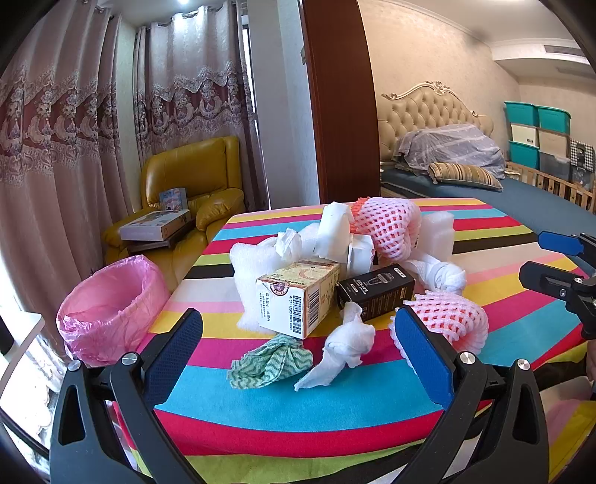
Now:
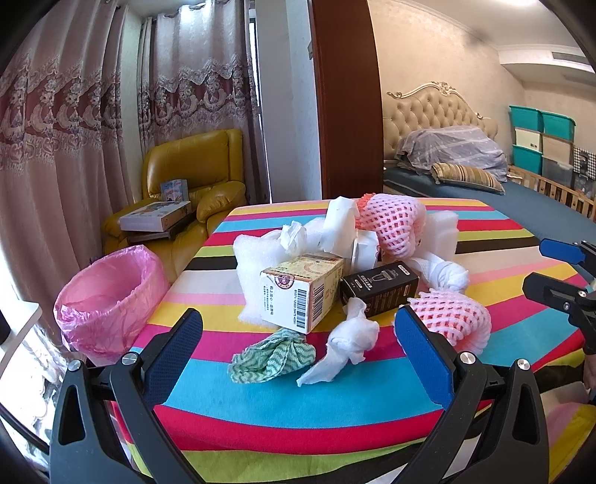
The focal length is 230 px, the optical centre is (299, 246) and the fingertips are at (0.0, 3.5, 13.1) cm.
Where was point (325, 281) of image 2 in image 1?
[320, 287]
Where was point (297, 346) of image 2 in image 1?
[294, 352]
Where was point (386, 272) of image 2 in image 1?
[382, 276]
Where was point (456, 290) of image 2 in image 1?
[453, 290]
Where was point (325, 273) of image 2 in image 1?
[320, 278]
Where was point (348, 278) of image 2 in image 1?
[344, 282]
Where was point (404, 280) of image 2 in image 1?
[400, 282]
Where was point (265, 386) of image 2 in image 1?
[264, 391]
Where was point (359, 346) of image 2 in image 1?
[355, 350]
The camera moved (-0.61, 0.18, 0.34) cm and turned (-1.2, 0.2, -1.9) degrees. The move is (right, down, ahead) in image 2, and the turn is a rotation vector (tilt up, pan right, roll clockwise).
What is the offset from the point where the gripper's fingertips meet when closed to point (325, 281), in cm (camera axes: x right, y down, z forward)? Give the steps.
Match in image 1: (320, 287)
Lens distortion: small
Without the rotation = (320, 287) rotated by (1.2, -0.2, 1.9) degrees = (318, 283)
Disparity in x = 318 - 325 = -7 px, too small to triangulate
Depth ≈ 21.1 cm
Right of the camera = (x - centre x) × depth / focal length = (325 - 299) × 21.1 / 230 = 2.4 cm
Down from the camera = (y - centre y) × depth / focal length = (281 - 246) × 21.1 / 230 = 3.2 cm
Offset = (right, down, depth) - fingertips = (2.4, 3.2, 21.1) - (0.0, 3.5, 13.1) = (2.4, -0.3, 8.0) cm
Between the fingers? no
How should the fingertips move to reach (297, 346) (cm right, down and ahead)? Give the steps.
Match in image 1: (294, 352)
Lens distortion: small
Without the rotation = (294, 352) rotated by (1.2, -0.2, 1.9) degrees = (290, 346)
Disparity in x = 290 - 297 = -7 px, too small to triangulate
Depth ≈ 18.0 cm
Right of the camera ≈ -0.2 cm
Down from the camera ≈ 8.4 cm
Offset = (right, down, depth) - fingertips = (-0.2, 8.4, 18.0) - (0.0, 3.5, 13.1) = (-0.2, 4.9, 4.9) cm
Between the fingers? no
